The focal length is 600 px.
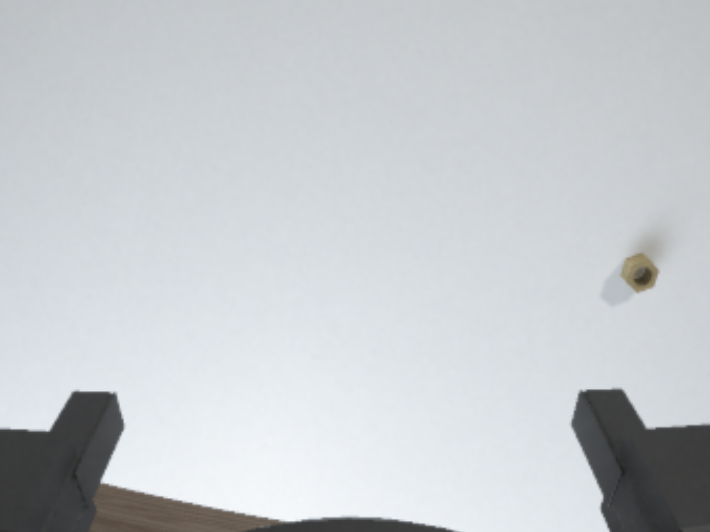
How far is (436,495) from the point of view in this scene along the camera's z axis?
0.267 metres

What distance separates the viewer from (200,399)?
0.247 meters

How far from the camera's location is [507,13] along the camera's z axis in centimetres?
18.5

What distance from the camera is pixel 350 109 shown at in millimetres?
200

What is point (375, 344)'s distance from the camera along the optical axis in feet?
0.771

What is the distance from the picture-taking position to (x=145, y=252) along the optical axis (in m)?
0.221

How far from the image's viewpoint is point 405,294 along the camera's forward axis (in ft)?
0.742

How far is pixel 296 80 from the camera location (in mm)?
196

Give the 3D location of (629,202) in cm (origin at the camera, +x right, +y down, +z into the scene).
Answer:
(10.2, -2.6, 20.9)

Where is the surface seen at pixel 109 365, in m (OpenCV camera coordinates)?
(-0.106, 0.041, 0.242)

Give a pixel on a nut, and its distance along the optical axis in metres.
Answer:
[646,277], 0.217 metres
